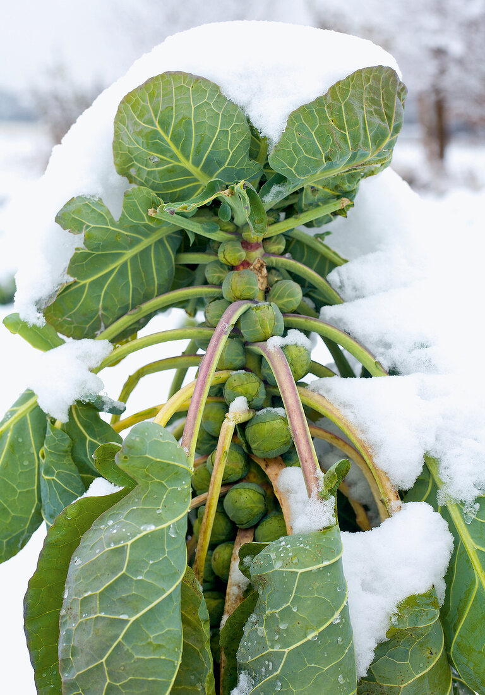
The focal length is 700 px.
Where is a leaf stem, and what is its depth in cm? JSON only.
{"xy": [156, 307], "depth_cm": 49.6}
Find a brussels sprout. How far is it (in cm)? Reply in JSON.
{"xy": [268, 433], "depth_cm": 43.6}
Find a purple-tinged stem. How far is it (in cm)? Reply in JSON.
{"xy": [208, 374], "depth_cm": 41.5}
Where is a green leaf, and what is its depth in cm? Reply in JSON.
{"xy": [113, 263], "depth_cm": 48.4}
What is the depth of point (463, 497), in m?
0.401
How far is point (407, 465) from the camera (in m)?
0.410
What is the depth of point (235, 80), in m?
0.441
